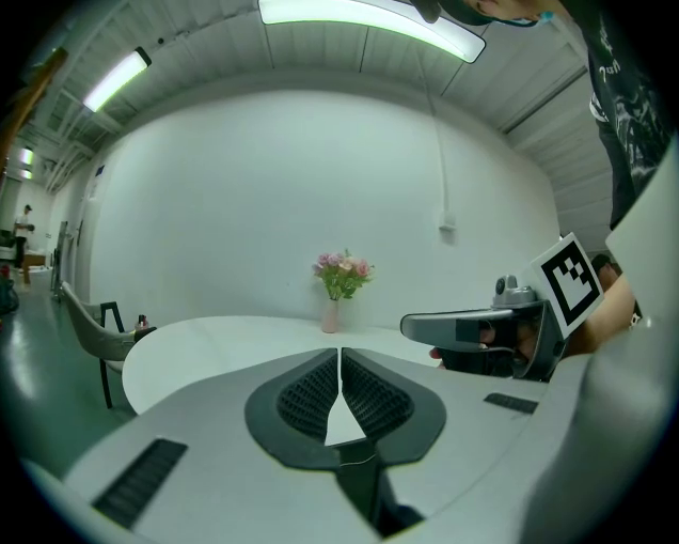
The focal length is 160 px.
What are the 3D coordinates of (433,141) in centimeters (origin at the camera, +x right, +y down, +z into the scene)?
(64.3, -88.4, 82.5)

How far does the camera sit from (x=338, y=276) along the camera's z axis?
61.6 centimetres

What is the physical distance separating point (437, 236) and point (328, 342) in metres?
0.78

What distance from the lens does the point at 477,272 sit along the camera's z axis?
2.745 feet

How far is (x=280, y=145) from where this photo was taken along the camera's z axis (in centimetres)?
74.9

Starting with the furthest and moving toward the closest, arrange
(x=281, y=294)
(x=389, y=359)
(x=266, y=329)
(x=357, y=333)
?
1. (x=281, y=294)
2. (x=357, y=333)
3. (x=266, y=329)
4. (x=389, y=359)

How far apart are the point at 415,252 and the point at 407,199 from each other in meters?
0.30

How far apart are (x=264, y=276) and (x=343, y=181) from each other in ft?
2.06

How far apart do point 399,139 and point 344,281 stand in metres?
0.95

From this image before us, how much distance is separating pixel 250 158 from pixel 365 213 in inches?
28.68

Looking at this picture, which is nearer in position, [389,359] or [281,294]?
[389,359]

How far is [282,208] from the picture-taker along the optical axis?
75.0cm

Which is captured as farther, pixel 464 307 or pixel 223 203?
pixel 464 307

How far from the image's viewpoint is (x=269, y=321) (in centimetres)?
63.7

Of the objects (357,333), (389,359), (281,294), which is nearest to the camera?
(389,359)

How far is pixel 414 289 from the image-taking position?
799mm

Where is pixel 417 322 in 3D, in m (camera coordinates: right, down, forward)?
(0.078, 0.050, 0.147)

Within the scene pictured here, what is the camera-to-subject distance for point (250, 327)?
53.3 cm

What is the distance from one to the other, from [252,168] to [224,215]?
302 mm

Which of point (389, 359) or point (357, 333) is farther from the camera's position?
point (357, 333)

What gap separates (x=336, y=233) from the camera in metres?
0.77

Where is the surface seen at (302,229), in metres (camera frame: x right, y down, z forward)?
(-0.179, -0.208, 0.757)

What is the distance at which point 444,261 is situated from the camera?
81.5 centimetres
